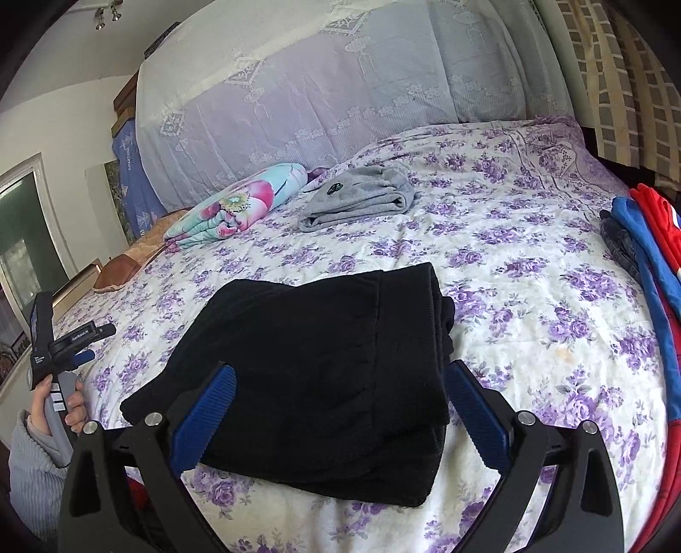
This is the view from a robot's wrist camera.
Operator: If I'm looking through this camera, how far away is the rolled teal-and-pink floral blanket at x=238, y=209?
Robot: roughly 0.646 m
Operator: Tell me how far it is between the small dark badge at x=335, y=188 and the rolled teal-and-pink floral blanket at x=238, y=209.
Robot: roughly 0.270 m
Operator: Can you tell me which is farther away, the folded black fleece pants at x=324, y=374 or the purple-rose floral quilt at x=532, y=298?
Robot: the purple-rose floral quilt
